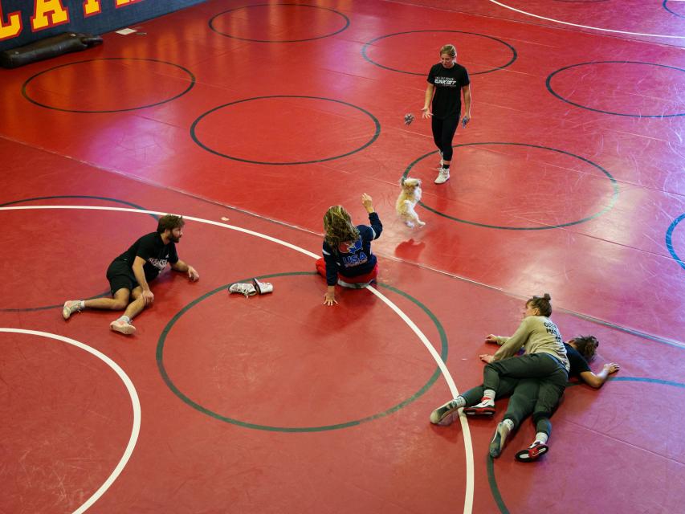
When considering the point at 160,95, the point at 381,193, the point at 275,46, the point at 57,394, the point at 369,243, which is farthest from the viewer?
the point at 275,46

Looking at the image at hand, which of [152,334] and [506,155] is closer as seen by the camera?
[152,334]

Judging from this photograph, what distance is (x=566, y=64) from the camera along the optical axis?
13218 mm

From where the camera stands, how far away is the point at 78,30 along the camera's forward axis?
1404cm

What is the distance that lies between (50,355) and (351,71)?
821 cm

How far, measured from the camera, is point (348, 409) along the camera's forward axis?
5.83 meters

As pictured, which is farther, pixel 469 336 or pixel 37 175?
pixel 37 175

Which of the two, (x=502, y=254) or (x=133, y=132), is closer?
(x=502, y=254)

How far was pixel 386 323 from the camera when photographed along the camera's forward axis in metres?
6.81

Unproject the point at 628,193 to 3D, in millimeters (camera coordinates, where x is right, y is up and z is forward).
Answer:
(3586, 791, 9142)

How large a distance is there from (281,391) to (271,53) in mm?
9215

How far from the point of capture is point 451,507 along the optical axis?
16.4 feet

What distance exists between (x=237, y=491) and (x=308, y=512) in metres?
0.54

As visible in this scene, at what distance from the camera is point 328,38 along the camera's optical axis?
14.6 metres

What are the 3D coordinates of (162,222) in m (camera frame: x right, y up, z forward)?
(-1.69, 0.32, 6.89)

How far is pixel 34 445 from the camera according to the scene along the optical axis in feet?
17.9

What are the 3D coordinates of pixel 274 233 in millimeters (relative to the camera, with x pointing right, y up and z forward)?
(-766, 266, 8200)

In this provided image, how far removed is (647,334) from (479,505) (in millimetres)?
2729

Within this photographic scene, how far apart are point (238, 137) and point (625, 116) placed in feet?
19.4

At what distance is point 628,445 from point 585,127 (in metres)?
6.46

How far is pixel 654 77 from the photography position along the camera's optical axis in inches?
501

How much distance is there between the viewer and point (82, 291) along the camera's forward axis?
719cm

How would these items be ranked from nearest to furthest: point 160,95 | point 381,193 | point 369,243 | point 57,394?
point 57,394, point 369,243, point 381,193, point 160,95
